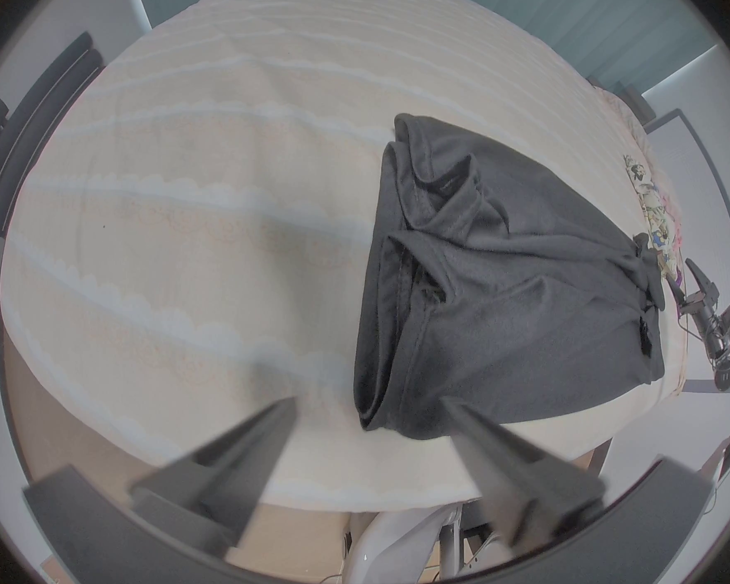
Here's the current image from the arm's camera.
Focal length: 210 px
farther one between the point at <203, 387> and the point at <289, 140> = The point at <289, 140>
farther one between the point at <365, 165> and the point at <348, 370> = The point at <365, 165>
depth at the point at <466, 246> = 12.8 centimeters
